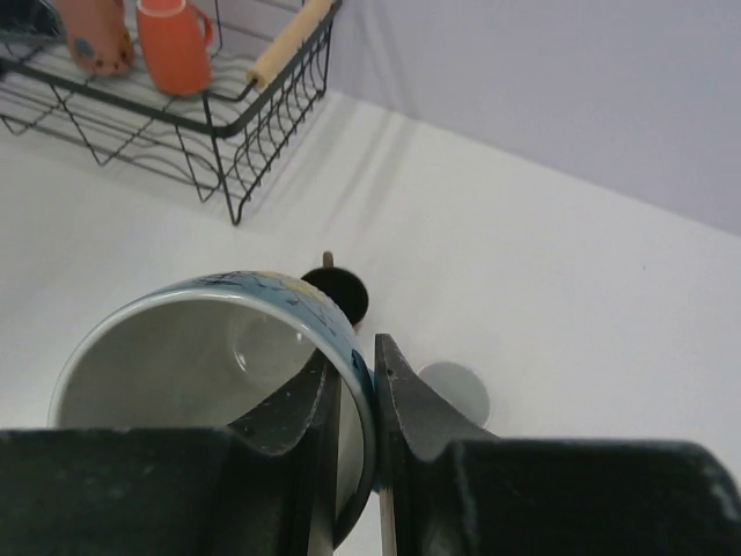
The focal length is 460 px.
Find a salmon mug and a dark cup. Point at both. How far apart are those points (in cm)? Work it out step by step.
Salmon mug: pixel (98, 41), depth ≈ 58.5 cm
Dark cup: pixel (340, 284), depth ≈ 42.3 cm
Gap across the image ≈ 45.5 cm
Depth gap = 58.5 − 42.3 = 16.2 cm
Total distance = √(gap across the image² + depth gap²) = √(45.5² + 16.2²) = 48.3 cm
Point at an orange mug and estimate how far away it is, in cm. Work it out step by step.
Pixel: (174, 43)
Edge pixels: (141, 48), (206, 48)
Apparent size = 206 − 141 = 65 px
True size ≈ 7.9 cm
Distance from the camera = focal length × true size ÷ apparent size = 460 × 7.9 ÷ 65 = 55.9 cm
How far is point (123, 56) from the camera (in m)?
0.62
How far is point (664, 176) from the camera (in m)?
0.60
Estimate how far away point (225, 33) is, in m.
0.67
